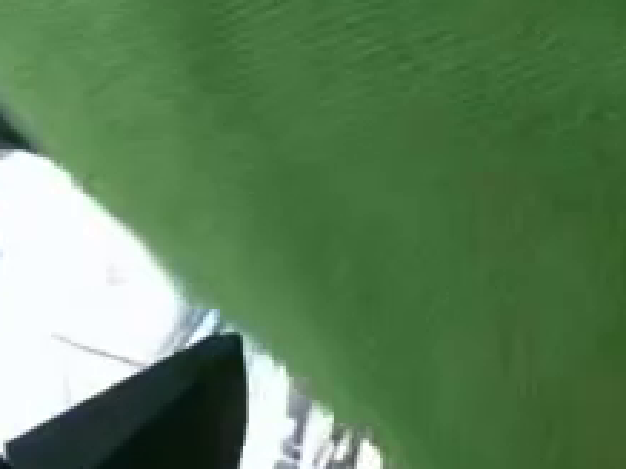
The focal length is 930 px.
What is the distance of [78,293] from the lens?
384.6 cm

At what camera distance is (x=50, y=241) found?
3.603m

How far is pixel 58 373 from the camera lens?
3845 mm

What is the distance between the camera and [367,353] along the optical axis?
17.7 cm

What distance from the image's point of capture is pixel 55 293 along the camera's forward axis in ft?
12.156

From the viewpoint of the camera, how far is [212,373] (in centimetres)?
9.8

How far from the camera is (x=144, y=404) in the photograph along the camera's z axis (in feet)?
0.285

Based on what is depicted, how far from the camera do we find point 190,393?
0.092 m
